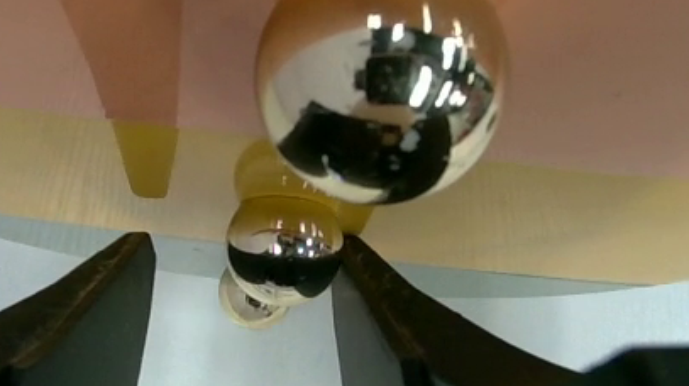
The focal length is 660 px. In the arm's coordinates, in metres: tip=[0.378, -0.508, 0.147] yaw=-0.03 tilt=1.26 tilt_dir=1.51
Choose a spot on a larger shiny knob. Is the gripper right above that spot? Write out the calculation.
Larger shiny knob: pixel (383, 44)
Spot straight below the gripper: (241, 248)
Gap right in the image ≈ 0.009 m
Gap up in the image ≈ -0.004 m
Image right, in the arm's axes = (cos(yaw), sin(yaw)) = (cos(-0.03), sin(-0.03)) = (1.000, -0.030)
Image up, in the arm's axes = (-sin(yaw), cos(yaw)) = (0.030, 1.000)
Move = gap right × image right + gap up × image up = 0.009 × (1.000, -0.030) + (-0.004) × (0.030, 1.000) = (0.009, -0.004) m
Goal = tip + move = (0.378, -0.508) + (0.009, -0.004) = (0.387, -0.512) m
Distance to move = √(0.009² + (-0.004)²) = 0.010 m
Lined up (within 0.02 m)? 0.010 < 0.02, so yes
